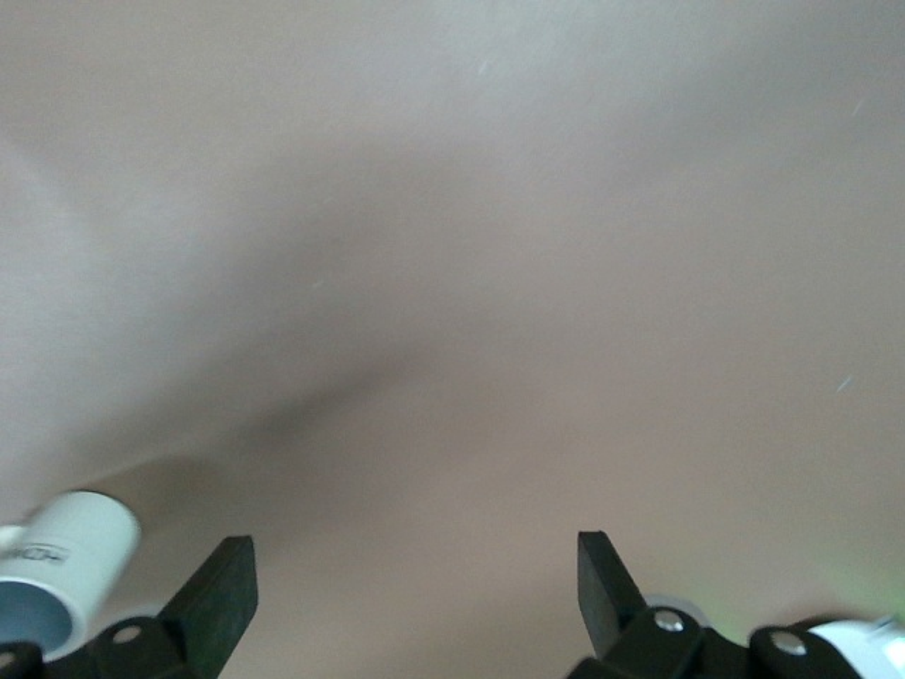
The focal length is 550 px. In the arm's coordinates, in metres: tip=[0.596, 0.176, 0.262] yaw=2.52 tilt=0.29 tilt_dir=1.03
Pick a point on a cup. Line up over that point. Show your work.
Cup: at (64, 559)
Where the gripper would land: (427, 283)
Error right in the picture ~ -0.267 m
Error up in the picture ~ -0.175 m
Picture right, in the arm's axes = (cos(yaw), sin(yaw)) = (cos(2.52), sin(2.52)) = (-0.813, 0.582)
Picture up, in the arm's axes = (-sin(yaw), cos(yaw)) = (-0.582, -0.813)
Move = error right * picture right + error up * picture up = -0.267 * (-0.813, 0.582) + (-0.175) * (-0.582, -0.813) = (0.319, -0.013) m
New position = tip + move = (0.596, 0.176) + (0.319, -0.013) = (0.915, 0.163) m
Distance to move = sqrt(0.319**2 + (-0.013)**2) = 0.319 m
Lined up before the move (within 0.02 m)? 0.319 >= 0.02, so no
